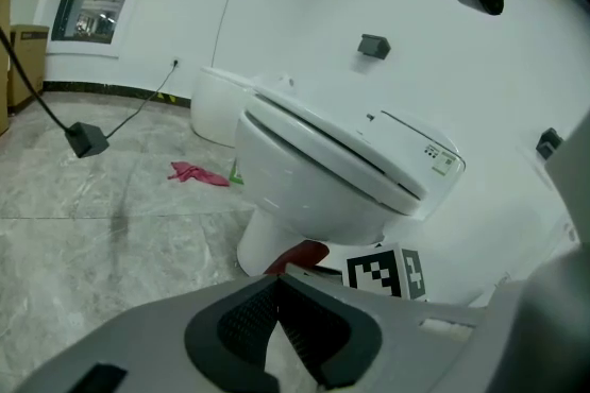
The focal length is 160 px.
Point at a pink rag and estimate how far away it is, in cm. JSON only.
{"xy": [187, 171], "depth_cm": 65.7}
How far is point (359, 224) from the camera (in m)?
0.20
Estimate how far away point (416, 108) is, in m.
0.65
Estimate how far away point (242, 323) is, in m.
0.07
